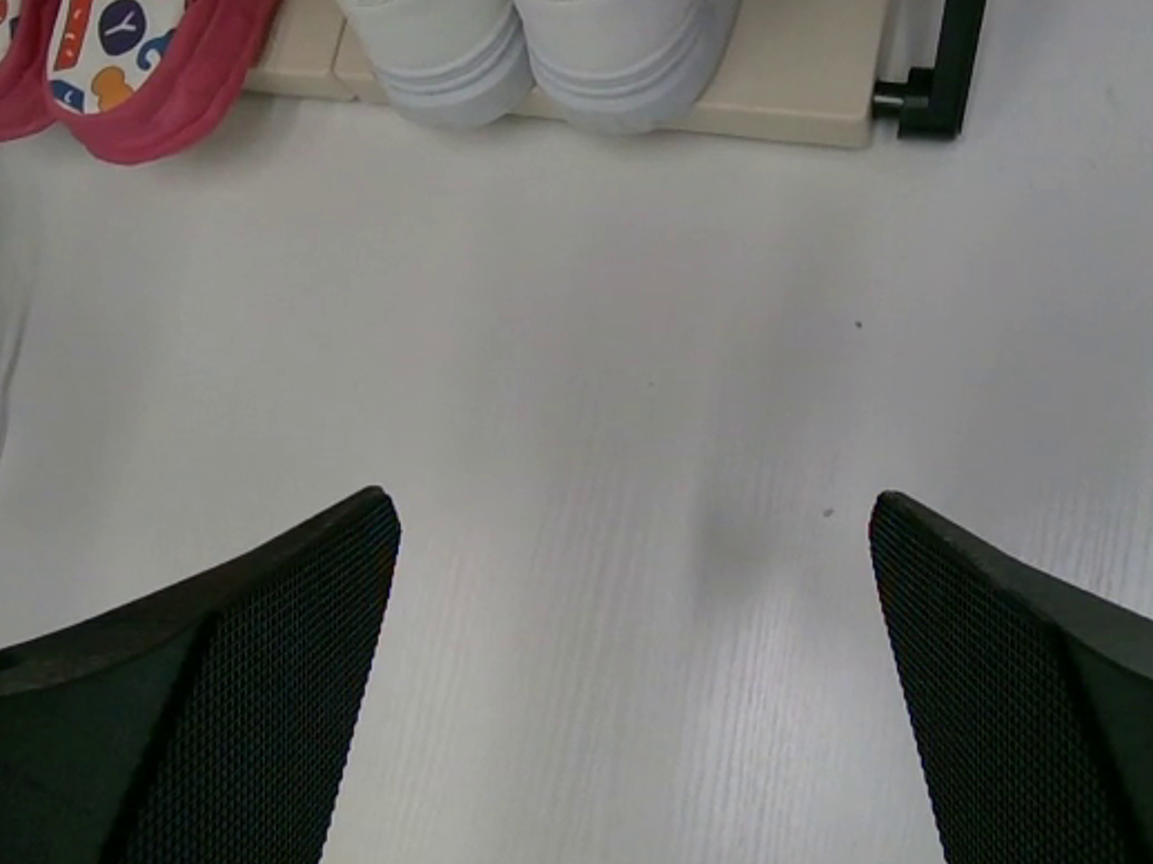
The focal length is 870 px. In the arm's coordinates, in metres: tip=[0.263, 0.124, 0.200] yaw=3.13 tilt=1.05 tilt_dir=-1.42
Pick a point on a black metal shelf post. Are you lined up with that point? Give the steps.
Black metal shelf post: pixel (924, 103)
Spot straight below the gripper: (774, 525)
Gap right in the image ≈ 0.060 m
Gap up in the image ≈ 0.147 m
Image right, in the arm's axes = (cos(yaw), sin(yaw)) = (cos(3.13), sin(3.13)) = (-1.000, 0.012)
Image up, in the arm's axes = (-sin(yaw), cos(yaw)) = (-0.012, -1.000)
Move = gap right × image right + gap up × image up = 0.060 × (-1.000, 0.012) + 0.147 × (-0.012, -1.000) = (-0.062, -0.146) m
New position = tip + move = (0.263, 0.124) + (-0.062, -0.146) = (0.201, -0.022) m
Length of the move = √((-0.062)² + (-0.146)²) = 0.159 m
Lined up (within 0.02 m)? 0.159 ≥ 0.02, so no
